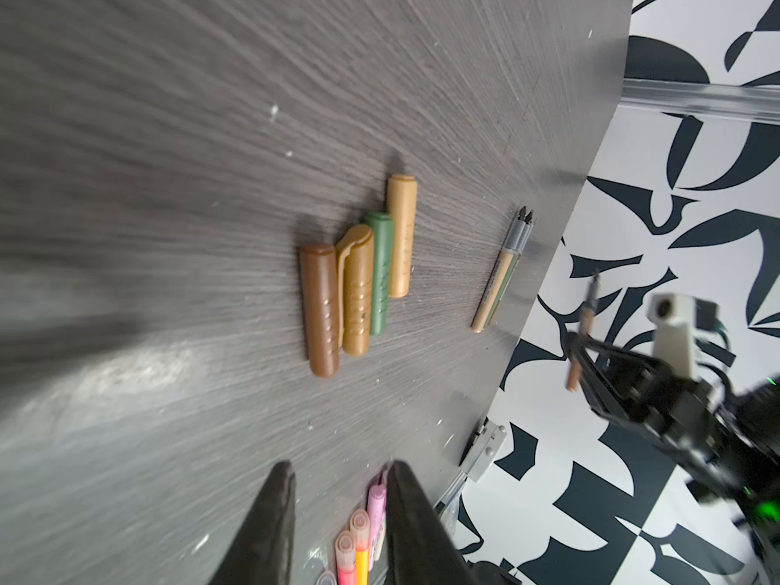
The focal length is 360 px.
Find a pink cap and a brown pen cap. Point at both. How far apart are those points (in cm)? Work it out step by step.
Pink cap: at (345, 541), depth ≈ 27.7 cm
Brown pen cap: at (316, 256), depth ≈ 12.4 cm
Difference in the image plane ≈ 19.6 cm
Depth difference = 27.7 − 12.4 = 15.3 cm
Distance = √(difference in the image plane² + depth difference²) = √(19.6² + 15.3²) = 24.9 cm
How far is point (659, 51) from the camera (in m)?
0.556
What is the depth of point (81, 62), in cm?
6.7
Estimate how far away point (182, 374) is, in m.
0.109
